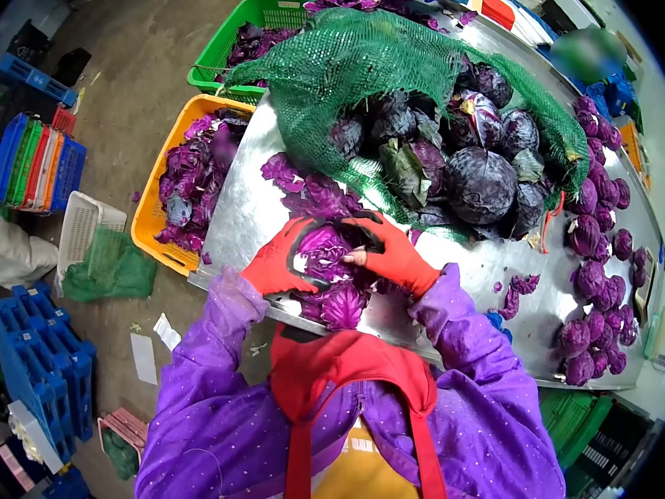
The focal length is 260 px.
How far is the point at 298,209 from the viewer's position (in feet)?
1.552

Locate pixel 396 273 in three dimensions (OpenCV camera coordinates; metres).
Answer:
(0.091, 0.035, 0.359)

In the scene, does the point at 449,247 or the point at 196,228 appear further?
the point at 196,228

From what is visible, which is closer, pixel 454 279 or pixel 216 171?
pixel 454 279

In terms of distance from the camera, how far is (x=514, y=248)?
20.32 inches

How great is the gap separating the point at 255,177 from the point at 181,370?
15.45 inches

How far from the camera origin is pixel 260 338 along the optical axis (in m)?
1.222

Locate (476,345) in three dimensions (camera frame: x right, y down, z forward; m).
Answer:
(0.198, 0.129, 0.292)

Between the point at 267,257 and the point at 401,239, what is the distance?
0.663 feet

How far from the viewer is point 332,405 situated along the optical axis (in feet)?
0.744

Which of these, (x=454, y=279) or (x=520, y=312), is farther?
(x=520, y=312)

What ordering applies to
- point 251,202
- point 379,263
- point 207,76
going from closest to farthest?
point 379,263, point 251,202, point 207,76

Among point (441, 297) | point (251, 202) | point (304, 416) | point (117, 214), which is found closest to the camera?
point (304, 416)

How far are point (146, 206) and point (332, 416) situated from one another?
34.07 inches

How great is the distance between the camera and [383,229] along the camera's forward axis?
1.228 feet

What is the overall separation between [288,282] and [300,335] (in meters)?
0.189

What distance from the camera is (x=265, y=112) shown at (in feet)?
1.622

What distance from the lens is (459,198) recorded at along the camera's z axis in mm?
417

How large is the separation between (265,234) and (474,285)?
0.478 m

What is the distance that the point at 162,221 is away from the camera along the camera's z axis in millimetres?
805

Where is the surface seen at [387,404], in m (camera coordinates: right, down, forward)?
(0.064, 0.172, 0.244)

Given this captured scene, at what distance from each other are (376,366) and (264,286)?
0.199 metres

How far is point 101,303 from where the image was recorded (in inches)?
43.17
